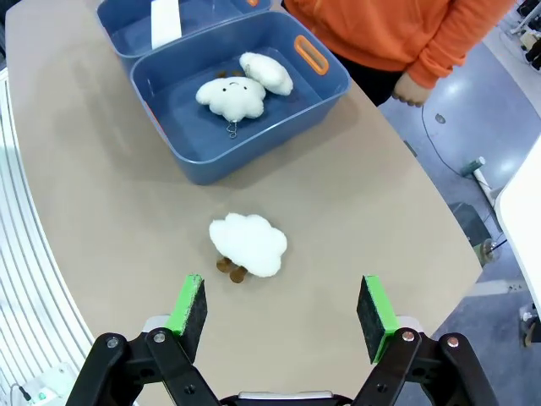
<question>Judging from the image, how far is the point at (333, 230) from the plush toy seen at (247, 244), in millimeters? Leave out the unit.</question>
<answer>142</answer>
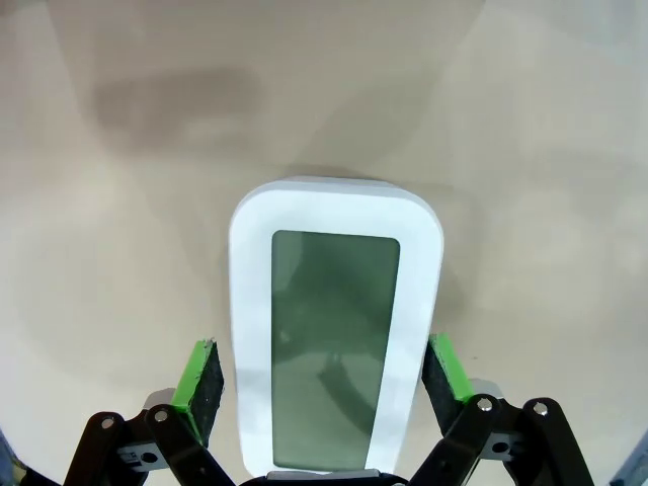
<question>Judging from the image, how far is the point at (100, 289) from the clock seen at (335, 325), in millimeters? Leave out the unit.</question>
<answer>136</answer>
